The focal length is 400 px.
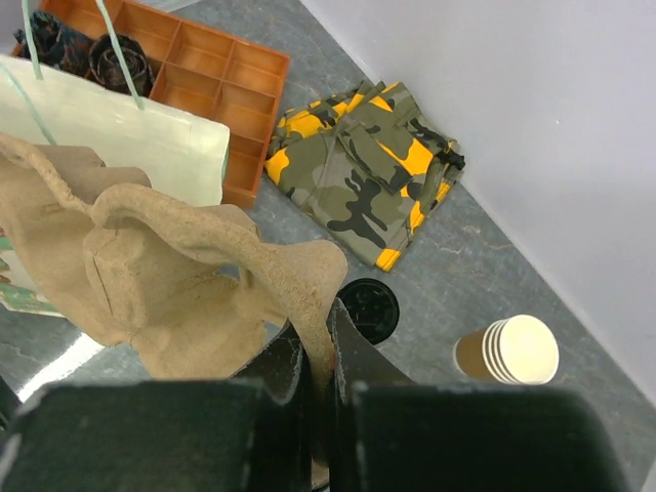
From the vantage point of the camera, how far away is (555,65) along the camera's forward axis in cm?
52.4

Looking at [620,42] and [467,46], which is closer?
[620,42]

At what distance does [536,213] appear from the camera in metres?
0.671

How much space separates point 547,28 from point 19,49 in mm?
673

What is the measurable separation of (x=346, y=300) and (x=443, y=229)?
24.5cm

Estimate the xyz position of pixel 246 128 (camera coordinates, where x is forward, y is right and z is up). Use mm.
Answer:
(630, -125, 186)

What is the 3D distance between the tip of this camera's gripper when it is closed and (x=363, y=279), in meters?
0.412

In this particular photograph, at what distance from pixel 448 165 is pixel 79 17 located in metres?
0.629

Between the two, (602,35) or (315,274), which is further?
(602,35)

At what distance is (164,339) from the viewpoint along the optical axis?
16.7 centimetres

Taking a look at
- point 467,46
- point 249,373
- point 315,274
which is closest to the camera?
point 249,373

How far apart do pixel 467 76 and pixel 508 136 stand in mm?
114

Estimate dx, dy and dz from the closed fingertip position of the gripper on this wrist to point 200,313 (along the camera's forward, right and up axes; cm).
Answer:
(2.2, -5.2, -0.8)

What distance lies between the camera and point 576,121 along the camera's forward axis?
0.544 metres

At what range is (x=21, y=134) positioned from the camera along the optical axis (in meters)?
0.305

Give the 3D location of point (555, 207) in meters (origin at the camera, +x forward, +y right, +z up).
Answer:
(0.640, 0.368, 0.063)

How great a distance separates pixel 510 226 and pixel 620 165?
210mm

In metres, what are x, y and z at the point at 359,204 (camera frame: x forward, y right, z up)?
(0.610, 0.050, 0.064)

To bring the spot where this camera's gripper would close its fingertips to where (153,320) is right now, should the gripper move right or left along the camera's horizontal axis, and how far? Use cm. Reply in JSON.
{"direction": "left", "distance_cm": 6.8}

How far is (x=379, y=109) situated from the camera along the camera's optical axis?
0.671 m

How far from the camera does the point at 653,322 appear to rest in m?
0.629

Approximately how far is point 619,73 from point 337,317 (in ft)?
1.823

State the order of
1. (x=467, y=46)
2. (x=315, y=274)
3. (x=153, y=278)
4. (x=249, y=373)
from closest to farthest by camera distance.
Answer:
(x=249, y=373), (x=315, y=274), (x=153, y=278), (x=467, y=46)

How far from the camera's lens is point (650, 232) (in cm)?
55.7

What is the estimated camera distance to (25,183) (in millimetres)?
191

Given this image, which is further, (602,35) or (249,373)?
(602,35)

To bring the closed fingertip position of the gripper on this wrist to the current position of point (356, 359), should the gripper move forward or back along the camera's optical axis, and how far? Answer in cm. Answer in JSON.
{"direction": "back", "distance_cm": 6.3}
